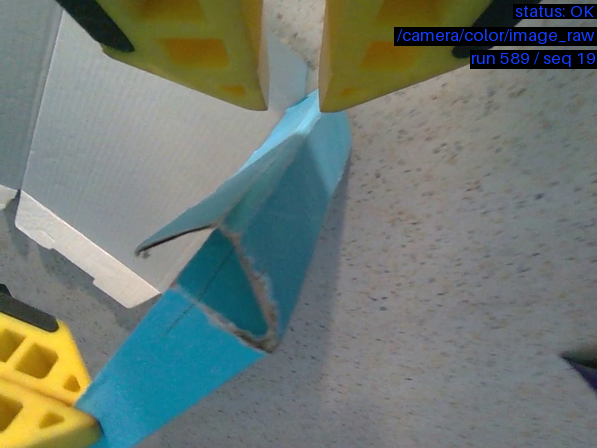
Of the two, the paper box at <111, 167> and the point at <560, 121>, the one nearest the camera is the point at <560, 121>.
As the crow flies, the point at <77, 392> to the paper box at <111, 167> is 15.0 cm.
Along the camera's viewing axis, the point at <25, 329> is 12.8 cm out.
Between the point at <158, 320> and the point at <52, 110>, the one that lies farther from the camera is the point at <52, 110>.
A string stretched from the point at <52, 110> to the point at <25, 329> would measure 15.5 cm.
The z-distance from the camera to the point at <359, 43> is 6.0 cm.
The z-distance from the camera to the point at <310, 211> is 10.8 cm.
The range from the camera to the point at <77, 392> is 12.8 cm.
